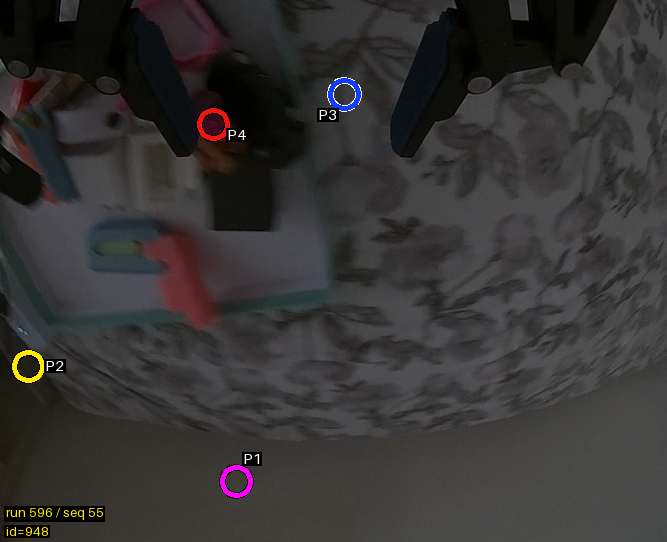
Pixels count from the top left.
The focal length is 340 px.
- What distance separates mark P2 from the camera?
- ~37.1 centimeters
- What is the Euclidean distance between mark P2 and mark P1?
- ~39.4 centimeters
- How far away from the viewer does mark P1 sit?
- ~39.3 centimeters
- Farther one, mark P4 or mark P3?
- Mark P3
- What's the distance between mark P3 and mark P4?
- ~8.7 centimeters
